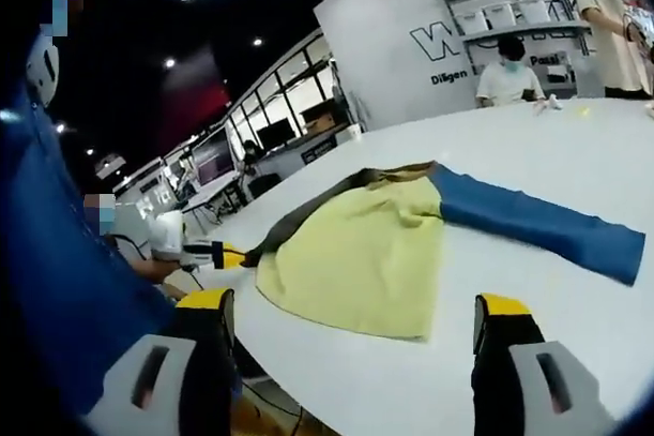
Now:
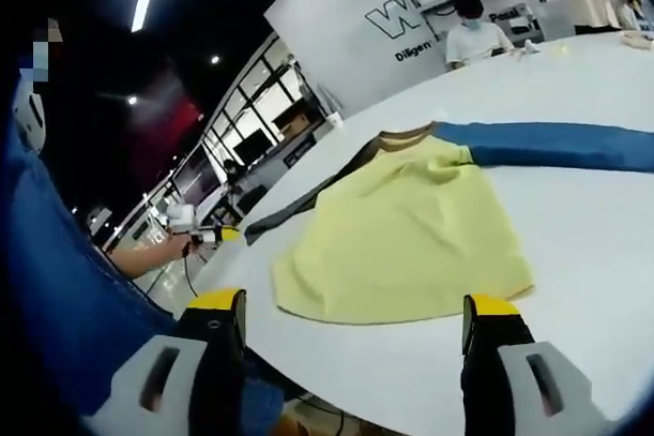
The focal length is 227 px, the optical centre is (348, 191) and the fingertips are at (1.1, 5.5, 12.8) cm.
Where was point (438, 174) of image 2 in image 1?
[405, 219]
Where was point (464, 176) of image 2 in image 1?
[424, 227]
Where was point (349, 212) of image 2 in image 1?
[331, 229]
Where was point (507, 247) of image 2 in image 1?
[422, 299]
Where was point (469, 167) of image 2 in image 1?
[434, 220]
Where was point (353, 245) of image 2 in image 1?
[323, 259]
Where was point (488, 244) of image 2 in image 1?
[412, 293]
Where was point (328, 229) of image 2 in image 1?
[310, 240]
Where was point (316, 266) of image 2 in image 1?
[291, 266]
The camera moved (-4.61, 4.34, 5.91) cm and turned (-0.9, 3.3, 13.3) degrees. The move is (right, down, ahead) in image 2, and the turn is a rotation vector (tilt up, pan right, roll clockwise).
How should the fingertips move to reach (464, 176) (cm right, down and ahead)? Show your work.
In image 1: (424, 227)
Lens distortion: too large to triangulate
Depth by eye ≈ 26.7 cm
Right of the camera ≈ 15.0 cm
Down from the camera ≈ -2.0 cm
Offset = (right, down, depth) − fingertips = (15.0, -2.0, 26.7) − (1.1, 5.5, 12.8) = (13.9, -7.5, 13.9) cm
Between the fingers? no
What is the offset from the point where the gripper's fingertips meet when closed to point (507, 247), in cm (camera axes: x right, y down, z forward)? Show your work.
In image 1: (422, 299)
Lens distortion: too large to triangulate
Depth by eye ≈ 16.1 cm
Right of the camera ≈ 14.2 cm
Down from the camera ≈ 5.0 cm
Offset = (right, down, depth) − fingertips = (14.2, 5.0, 16.1) − (1.1, 5.5, 12.8) = (13.1, -0.5, 3.3) cm
Between the fingers? no
